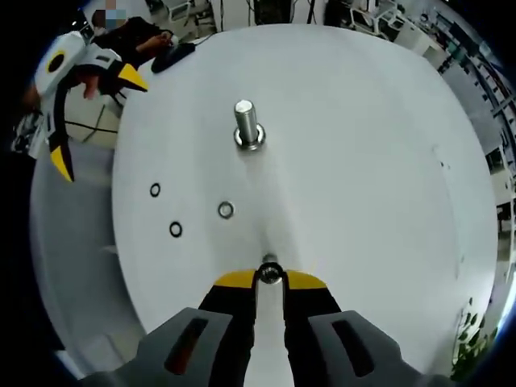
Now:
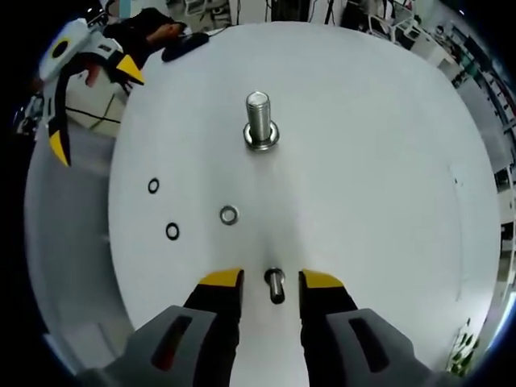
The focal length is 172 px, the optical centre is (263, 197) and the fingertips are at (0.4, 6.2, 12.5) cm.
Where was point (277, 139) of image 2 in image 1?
[264, 139]
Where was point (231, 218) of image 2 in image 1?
[228, 212]
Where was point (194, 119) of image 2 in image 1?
[188, 126]
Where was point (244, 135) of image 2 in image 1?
[235, 138]
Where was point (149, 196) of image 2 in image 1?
[152, 199]
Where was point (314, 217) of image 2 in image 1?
[303, 209]
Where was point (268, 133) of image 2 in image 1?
[256, 135]
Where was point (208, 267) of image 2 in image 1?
[211, 263]
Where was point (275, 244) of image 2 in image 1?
[269, 236]
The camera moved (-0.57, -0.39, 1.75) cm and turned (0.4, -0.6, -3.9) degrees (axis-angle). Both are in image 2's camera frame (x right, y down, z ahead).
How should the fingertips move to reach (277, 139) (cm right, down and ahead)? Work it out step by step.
In image 1: (264, 139)
Lens distortion: small
Without the rotation = (264, 139) rotated by (-0.4, 0.6, 3.9) degrees = (270, 141)
Parallax in x = 270 - 277 = -7 px, too small to triangulate
Estimated depth ≈ 16.3 cm
Right of the camera ≈ 1.4 cm
Down from the camera ≈ -5.8 cm
Offset = (right, down, depth) - fingertips = (1.4, -5.8, 16.3) - (0.4, 6.2, 12.5) = (1.0, -12.0, 3.8) cm
Between the fingers? no
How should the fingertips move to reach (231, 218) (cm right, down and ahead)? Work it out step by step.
In image 1: (228, 212)
Lens distortion: small
Without the rotation = (228, 212) rotated by (-0.4, 0.6, 3.9) degrees = (229, 211)
Parallax in y = 211 - 218 = -7 px, too small to triangulate
Estimated depth ≈ 16.3 cm
Right of the camera = (x - centre x) * depth / focal length = (231 - 263) * 16.3 / 172 = -3.0 cm
Down from the camera = (y - centre y) * depth / focal length = (218 - 197) * 16.3 / 172 = 2.0 cm
Offset = (right, down, depth) - fingertips = (-3.0, 2.0, 16.3) - (0.4, 6.2, 12.5) = (-3.4, -4.2, 3.8) cm
Between the fingers? no
